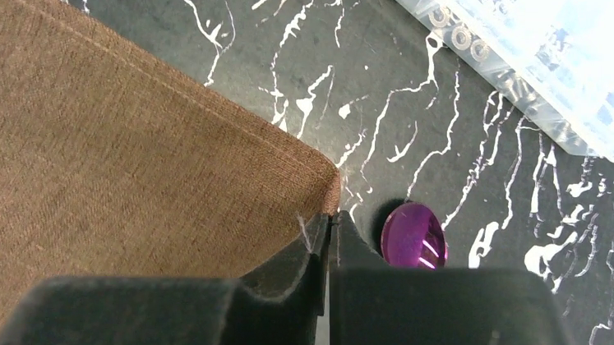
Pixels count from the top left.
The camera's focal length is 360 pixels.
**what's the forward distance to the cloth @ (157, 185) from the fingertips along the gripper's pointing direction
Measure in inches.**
~0.6 in

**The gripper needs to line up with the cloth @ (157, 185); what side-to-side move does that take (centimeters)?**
Left 7.6 cm

